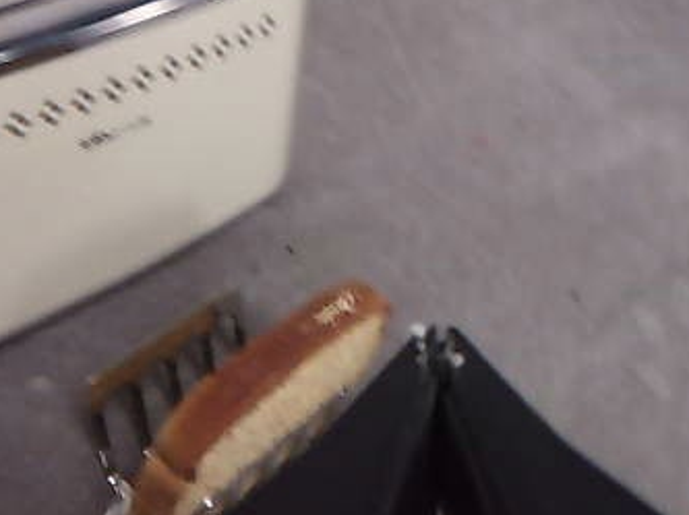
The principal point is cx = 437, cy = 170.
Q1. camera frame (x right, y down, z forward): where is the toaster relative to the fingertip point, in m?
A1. -0.156, -0.067, 0.225

